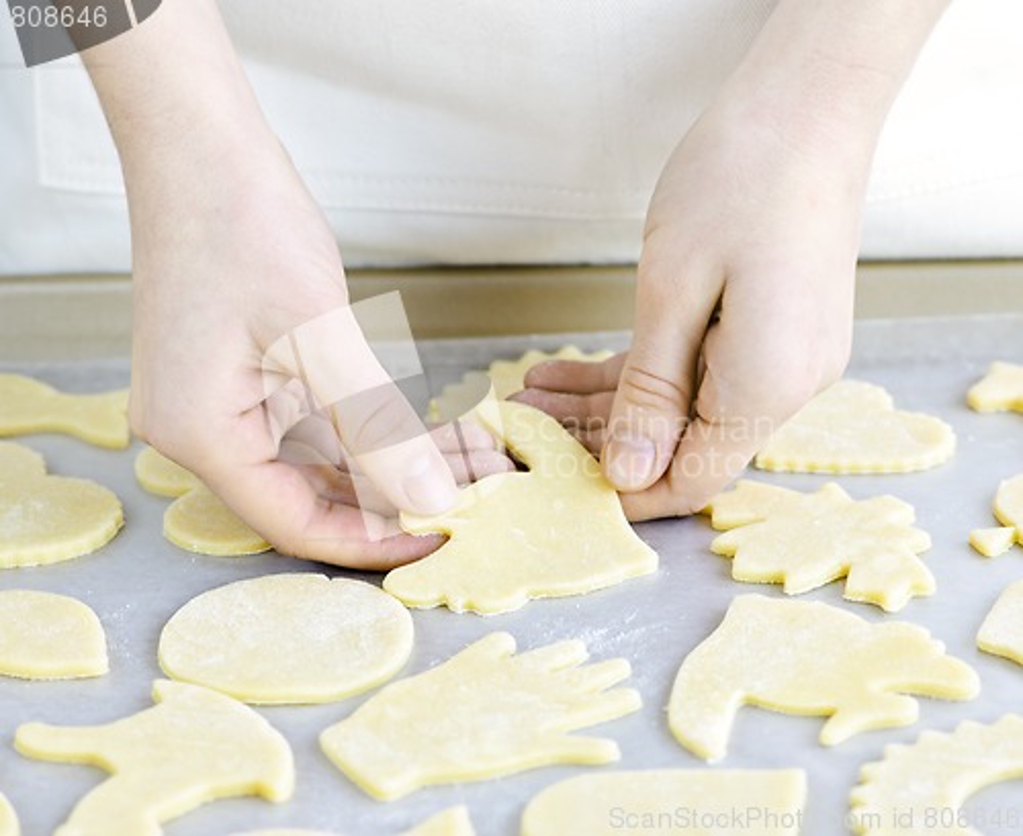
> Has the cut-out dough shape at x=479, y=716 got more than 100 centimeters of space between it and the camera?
No
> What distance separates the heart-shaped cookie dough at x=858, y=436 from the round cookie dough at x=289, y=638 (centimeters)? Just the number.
22.3
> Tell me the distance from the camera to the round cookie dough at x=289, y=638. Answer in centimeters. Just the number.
66.0
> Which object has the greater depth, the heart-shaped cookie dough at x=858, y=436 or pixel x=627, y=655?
heart-shaped cookie dough at x=858, y=436
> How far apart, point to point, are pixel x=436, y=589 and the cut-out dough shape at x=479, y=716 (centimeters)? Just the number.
6.6
